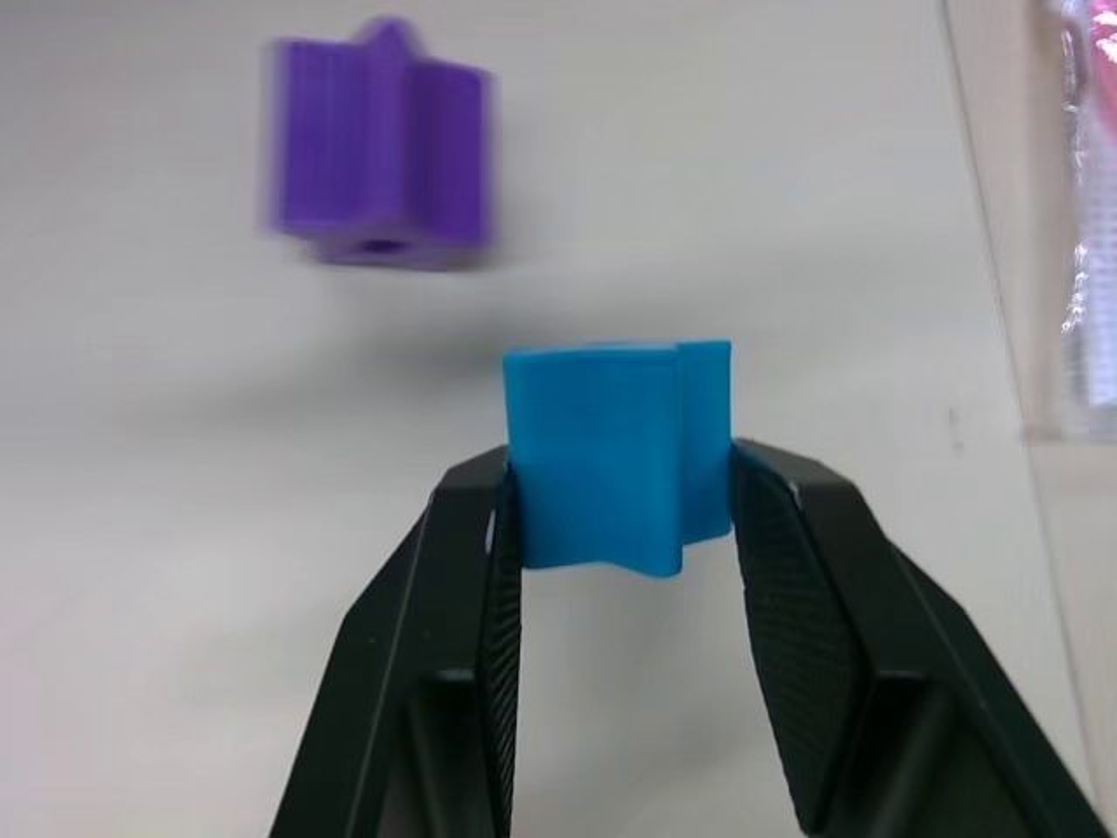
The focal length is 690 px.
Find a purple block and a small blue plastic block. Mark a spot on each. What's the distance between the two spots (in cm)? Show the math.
Purple block: pixel (381, 154), depth ≈ 9.5 cm
Small blue plastic block: pixel (615, 454), depth ≈ 8.6 cm
Gap across the image ≈ 5.2 cm
Depth gap = 9.5 - 8.6 = 0.9 cm
Straight-line distance = √(gap across the image² + depth gap²) = √(5.2² + 0.9²) = 5.3 cm
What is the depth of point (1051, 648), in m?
0.188
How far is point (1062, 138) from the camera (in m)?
0.200
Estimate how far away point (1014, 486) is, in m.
0.187
